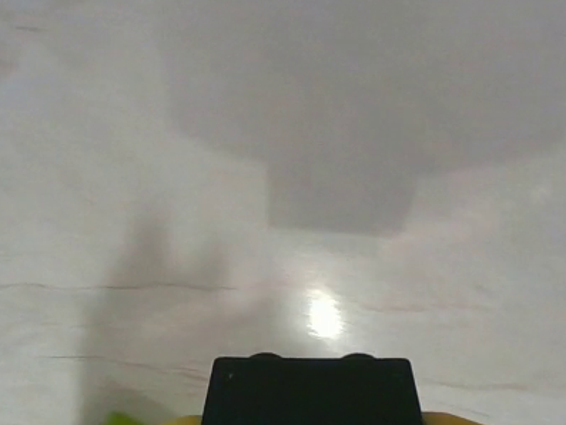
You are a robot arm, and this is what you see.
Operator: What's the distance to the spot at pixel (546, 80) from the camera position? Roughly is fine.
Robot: 116 millimeters
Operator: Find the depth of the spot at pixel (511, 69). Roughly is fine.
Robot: 116 millimeters
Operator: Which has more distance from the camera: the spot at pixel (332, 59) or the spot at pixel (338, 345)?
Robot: The spot at pixel (338, 345)
